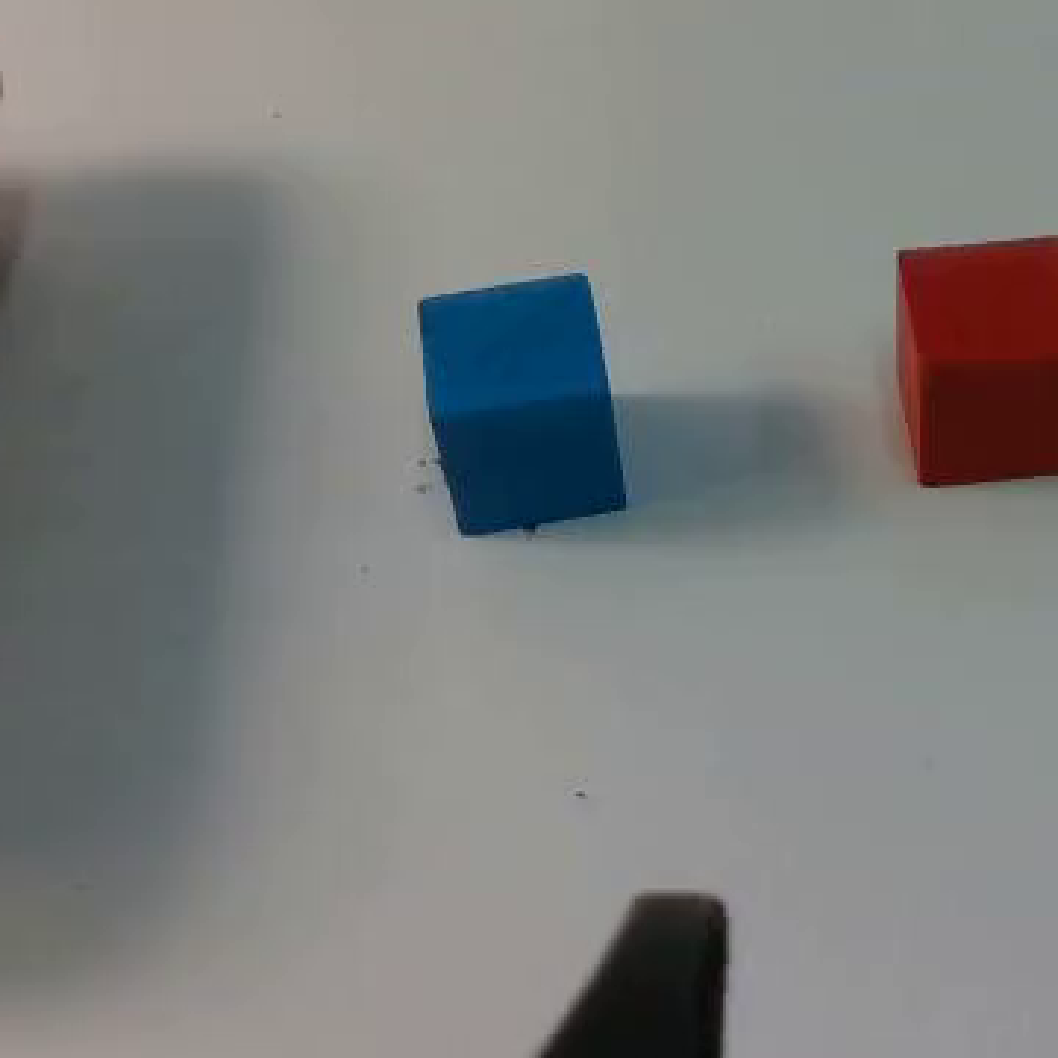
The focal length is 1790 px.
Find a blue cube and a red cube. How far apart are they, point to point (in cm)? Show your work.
Blue cube: at (521, 412), depth ≈ 48.8 cm
Red cube: at (991, 315), depth ≈ 50.1 cm
Gap in the image plane ≈ 13.3 cm
Depth gap = 50.1 - 48.8 = 1.3 cm
Distance = √(gap in the image plane² + depth gap²) = √(13.3² + 1.3²) = 13.4 cm
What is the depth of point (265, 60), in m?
0.69
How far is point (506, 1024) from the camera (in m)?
0.42
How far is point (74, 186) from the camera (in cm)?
64.1
